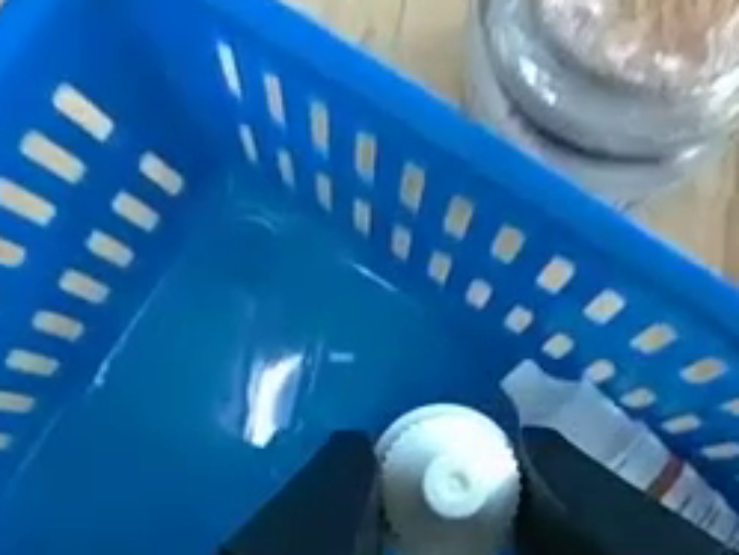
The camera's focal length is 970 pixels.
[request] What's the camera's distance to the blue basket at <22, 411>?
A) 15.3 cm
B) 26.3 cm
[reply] A)
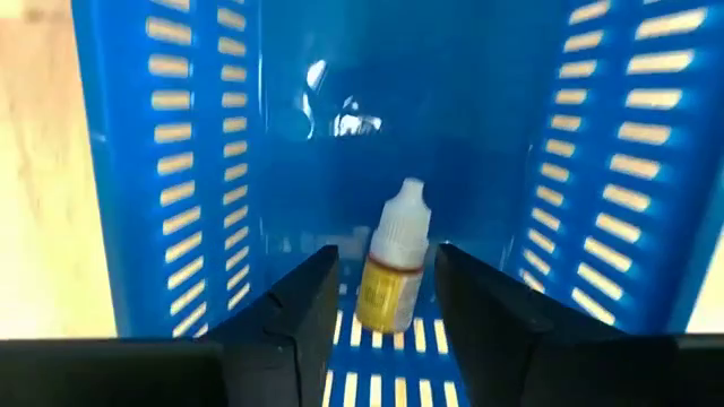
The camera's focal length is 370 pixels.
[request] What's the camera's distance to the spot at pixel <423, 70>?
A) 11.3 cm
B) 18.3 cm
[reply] A)
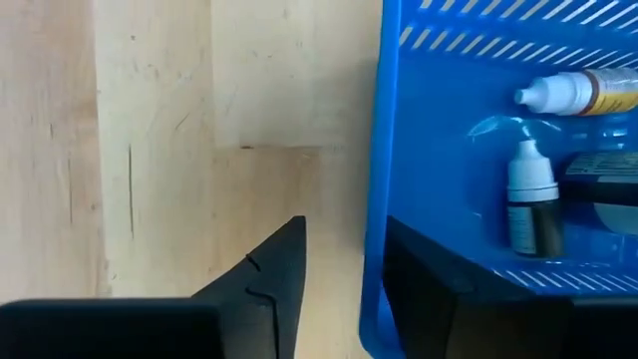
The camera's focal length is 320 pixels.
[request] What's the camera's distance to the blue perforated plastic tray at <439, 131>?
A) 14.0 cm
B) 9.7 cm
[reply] A)
